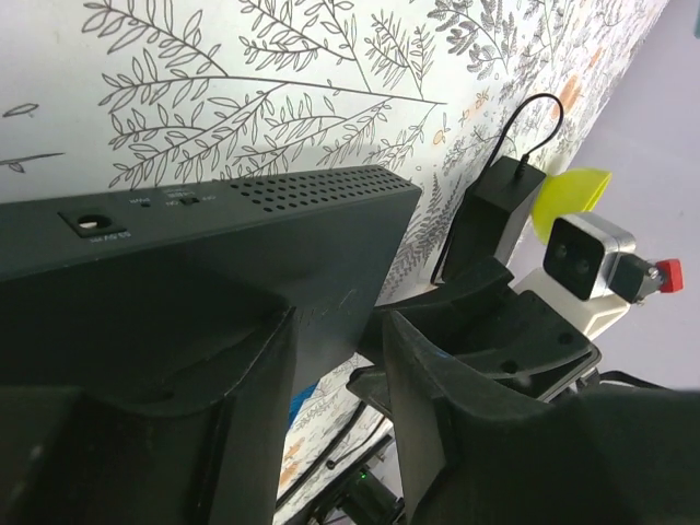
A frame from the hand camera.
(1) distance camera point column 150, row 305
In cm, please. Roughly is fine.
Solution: 10 cm
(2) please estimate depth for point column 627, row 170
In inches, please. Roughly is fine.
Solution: 23 in
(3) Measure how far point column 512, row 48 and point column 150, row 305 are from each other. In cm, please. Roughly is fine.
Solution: 24 cm
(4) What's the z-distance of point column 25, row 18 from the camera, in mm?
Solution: 74 mm
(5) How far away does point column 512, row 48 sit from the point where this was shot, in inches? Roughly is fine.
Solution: 9 in
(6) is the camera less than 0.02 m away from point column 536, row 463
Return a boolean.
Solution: False
